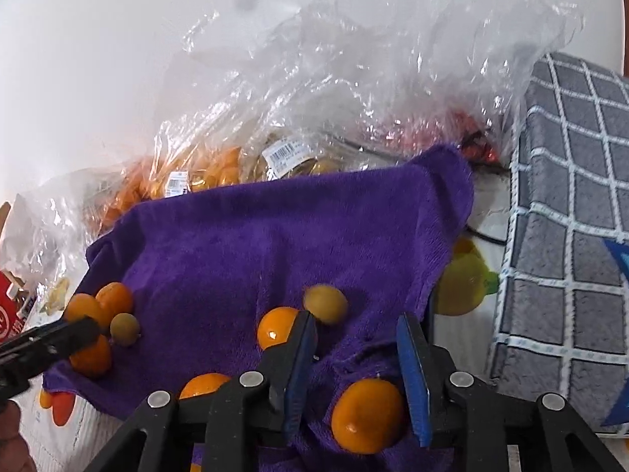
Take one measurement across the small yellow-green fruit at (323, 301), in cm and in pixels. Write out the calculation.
True span ≈ 2.7 cm
Edge pixels: (308, 288), (343, 318)
Span in the image = √((343 - 308)² + (318 - 288)²) = 46 px
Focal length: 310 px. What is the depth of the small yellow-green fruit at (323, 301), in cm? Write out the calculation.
Distance = focal length × true span / span in the image = 310 × 2.7 / 46 = 18.2 cm
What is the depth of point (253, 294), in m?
0.21
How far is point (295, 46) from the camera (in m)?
0.29
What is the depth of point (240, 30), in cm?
30.4
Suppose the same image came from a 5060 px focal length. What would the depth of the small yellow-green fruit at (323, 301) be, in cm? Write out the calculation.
Distance = focal length × true span / span in the image = 5060 × 2.7 / 46 = 297.0 cm
